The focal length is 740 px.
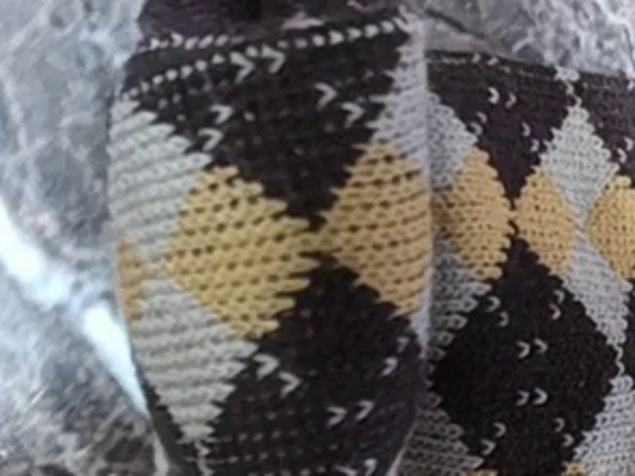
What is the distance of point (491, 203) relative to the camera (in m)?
0.092

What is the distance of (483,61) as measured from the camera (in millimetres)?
98

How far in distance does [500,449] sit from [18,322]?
65mm

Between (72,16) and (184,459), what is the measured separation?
0.058 meters

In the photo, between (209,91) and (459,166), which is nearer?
(209,91)

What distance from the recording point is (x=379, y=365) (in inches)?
2.66

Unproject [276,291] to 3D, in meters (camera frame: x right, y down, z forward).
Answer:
(-0.004, 0.005, 0.065)

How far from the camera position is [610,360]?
9.2cm

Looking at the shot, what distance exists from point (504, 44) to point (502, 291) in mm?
38

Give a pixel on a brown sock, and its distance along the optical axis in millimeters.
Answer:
(545, 339), 90 millimeters

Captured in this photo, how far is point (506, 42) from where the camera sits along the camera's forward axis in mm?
104

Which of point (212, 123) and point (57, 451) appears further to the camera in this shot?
point (57, 451)

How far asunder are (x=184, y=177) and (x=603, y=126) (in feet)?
0.219

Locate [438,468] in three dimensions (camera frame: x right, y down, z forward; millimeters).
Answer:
(15, 29, 89)

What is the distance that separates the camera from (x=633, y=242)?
0.331 feet

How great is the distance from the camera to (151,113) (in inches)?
2.62

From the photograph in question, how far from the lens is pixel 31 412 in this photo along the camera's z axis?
9.2cm
